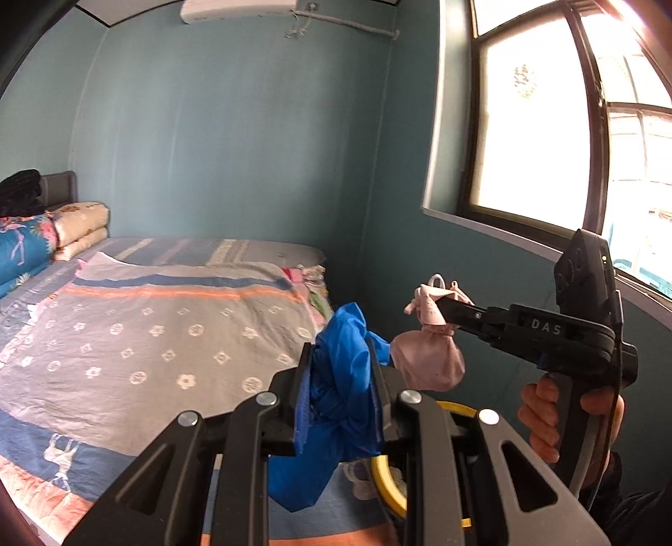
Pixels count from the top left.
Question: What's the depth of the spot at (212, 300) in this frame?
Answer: Its depth is about 31.4 in.

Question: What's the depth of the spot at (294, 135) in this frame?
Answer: Its depth is about 59.2 in.

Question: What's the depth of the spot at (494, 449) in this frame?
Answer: Its depth is about 2.0 in.

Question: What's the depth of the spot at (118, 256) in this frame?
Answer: Its depth is about 45.0 in.

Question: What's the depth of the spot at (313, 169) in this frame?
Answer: Its depth is about 63.6 in.

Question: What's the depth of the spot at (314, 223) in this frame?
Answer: Its depth is about 69.1 in.

